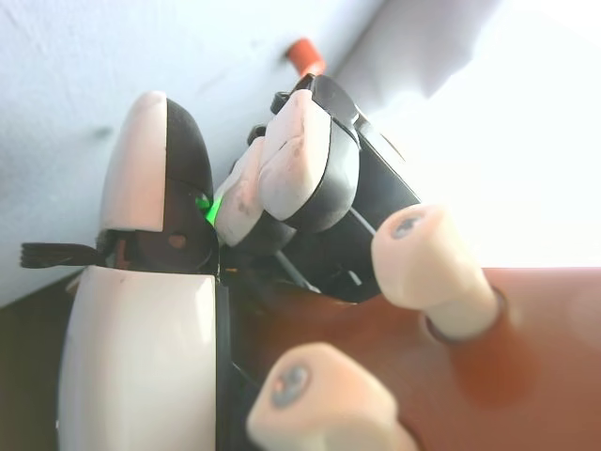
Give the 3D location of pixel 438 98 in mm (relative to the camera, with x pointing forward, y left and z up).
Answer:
(383, -144, 176)

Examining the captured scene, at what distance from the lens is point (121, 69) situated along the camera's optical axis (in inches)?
9.31

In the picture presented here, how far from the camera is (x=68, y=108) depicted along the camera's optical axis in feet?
0.78

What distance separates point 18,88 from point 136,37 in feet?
0.28

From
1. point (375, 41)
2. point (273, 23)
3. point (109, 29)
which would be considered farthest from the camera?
point (375, 41)

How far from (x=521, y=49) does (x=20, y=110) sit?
0.43m

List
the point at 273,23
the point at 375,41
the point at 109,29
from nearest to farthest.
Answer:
the point at 109,29 < the point at 273,23 < the point at 375,41

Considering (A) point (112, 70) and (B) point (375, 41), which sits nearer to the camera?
(A) point (112, 70)

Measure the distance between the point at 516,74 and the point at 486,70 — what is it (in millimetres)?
29

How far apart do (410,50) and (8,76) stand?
0.38 meters

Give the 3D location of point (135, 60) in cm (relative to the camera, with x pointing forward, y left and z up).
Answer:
(23.7, 14.4, 13.9)

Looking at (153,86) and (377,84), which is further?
(377,84)

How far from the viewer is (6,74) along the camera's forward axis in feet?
0.61

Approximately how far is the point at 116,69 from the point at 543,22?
0.37 meters

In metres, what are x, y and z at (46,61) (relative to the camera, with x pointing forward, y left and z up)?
(0.195, 0.179, 0.116)

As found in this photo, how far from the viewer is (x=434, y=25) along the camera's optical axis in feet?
1.12

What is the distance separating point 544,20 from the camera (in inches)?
10.94

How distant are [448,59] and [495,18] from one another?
5.9 cm

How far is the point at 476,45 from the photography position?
323mm

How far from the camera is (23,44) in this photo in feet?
0.58

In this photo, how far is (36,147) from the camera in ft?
0.82

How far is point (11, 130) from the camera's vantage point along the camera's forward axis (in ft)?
0.73

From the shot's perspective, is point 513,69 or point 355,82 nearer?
point 513,69
